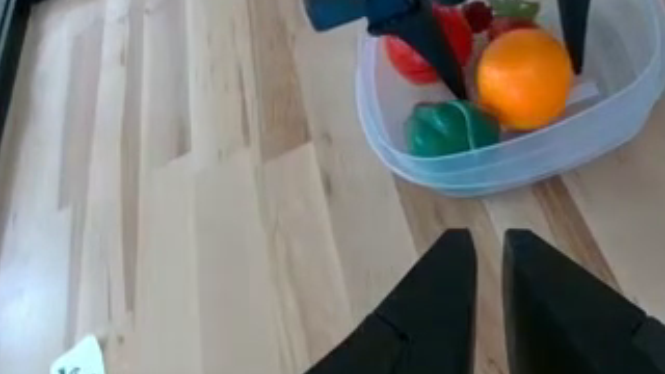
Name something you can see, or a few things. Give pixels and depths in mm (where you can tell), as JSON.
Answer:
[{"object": "orange ball", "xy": [524, 79], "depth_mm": 336}, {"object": "clear round tub", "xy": [634, 98]}]

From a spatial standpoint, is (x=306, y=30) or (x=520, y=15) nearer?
(x=520, y=15)

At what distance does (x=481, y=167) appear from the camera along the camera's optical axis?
336mm

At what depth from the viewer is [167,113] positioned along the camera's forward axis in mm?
535

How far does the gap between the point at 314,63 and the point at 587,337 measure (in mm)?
437

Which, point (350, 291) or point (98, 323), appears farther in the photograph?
point (98, 323)

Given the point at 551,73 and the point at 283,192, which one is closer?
the point at 551,73

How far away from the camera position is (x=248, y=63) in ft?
1.725

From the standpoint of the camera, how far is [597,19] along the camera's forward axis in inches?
15.32

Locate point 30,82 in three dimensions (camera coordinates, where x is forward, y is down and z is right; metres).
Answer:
(0.656, -0.097, -0.272)

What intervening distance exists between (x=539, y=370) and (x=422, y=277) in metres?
0.018

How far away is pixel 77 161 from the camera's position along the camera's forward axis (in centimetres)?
55.0

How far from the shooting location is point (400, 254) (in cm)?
36.6

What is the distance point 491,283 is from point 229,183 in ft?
0.652

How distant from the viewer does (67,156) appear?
1.836ft

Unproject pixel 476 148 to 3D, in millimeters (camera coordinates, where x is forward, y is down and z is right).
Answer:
(344, -20, 76)

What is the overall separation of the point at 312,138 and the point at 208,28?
189 mm

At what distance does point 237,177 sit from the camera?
45.9 centimetres
